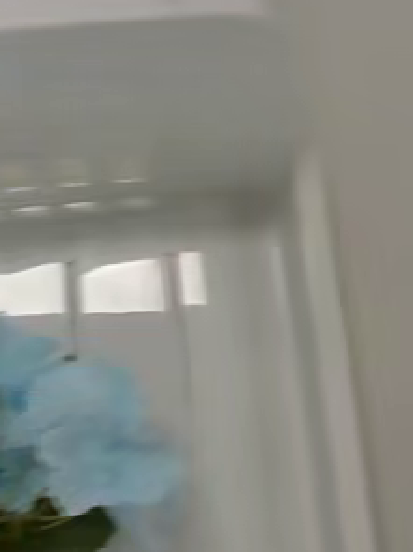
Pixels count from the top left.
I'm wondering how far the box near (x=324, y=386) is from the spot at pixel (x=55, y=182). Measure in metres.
0.153 metres

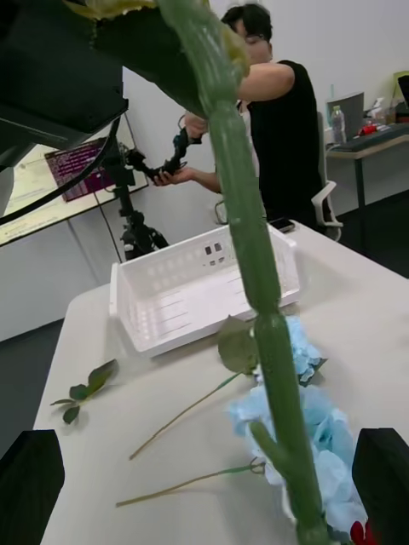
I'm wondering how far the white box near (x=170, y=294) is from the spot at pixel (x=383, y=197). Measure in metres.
2.463 metres

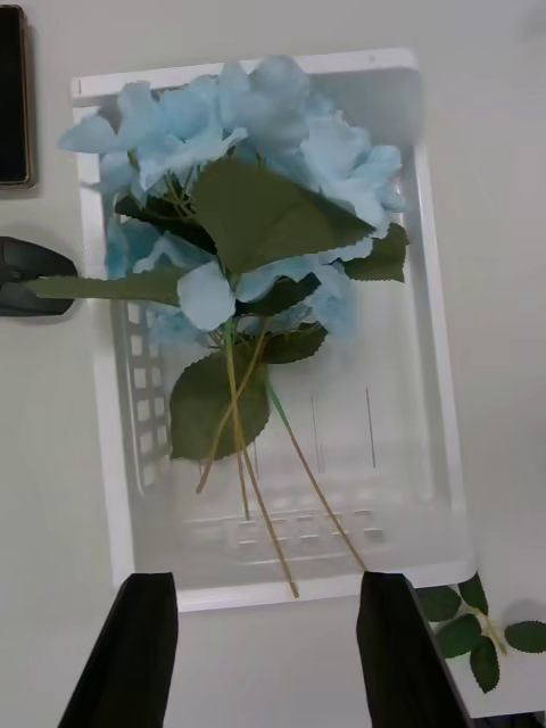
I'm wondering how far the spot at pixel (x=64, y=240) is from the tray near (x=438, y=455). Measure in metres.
0.396 metres

